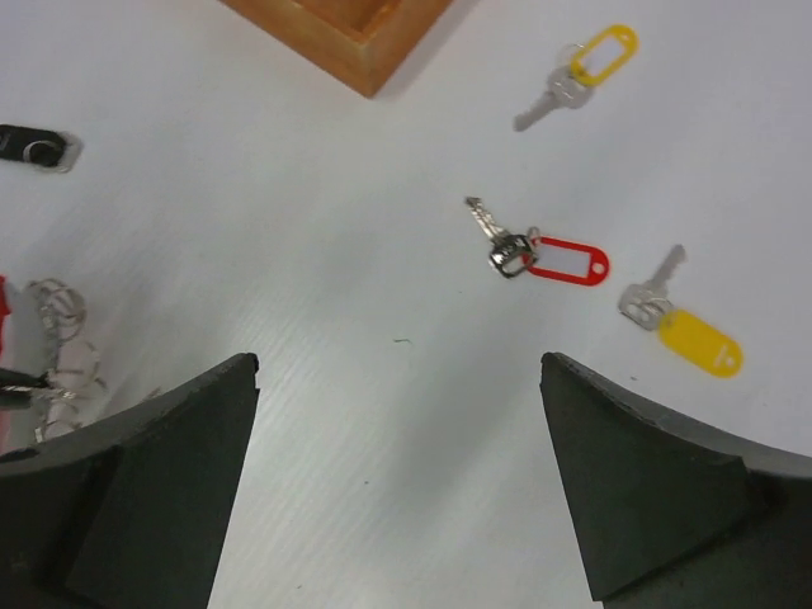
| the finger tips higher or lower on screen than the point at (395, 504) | higher |
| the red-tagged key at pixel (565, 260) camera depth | 28 cm |
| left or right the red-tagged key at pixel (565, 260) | right |
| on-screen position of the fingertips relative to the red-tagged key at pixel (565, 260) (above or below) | below |
